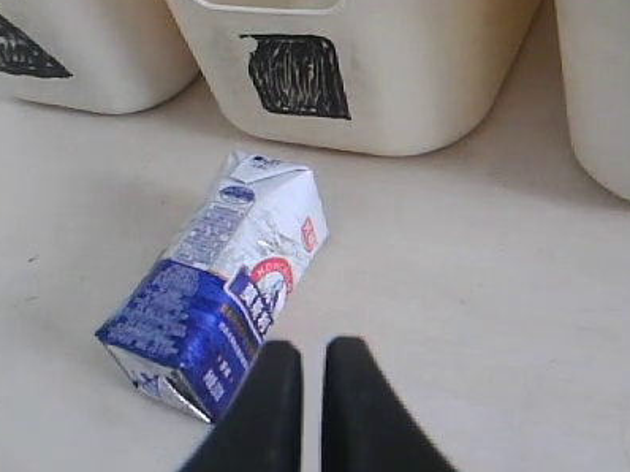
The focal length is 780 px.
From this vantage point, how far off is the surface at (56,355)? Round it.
36 centimetres
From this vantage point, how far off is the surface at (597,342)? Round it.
29 centimetres
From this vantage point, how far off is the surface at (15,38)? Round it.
45 centimetres
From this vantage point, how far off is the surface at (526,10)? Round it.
40 centimetres
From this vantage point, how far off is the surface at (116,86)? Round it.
45 centimetres
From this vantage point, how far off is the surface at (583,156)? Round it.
34 centimetres
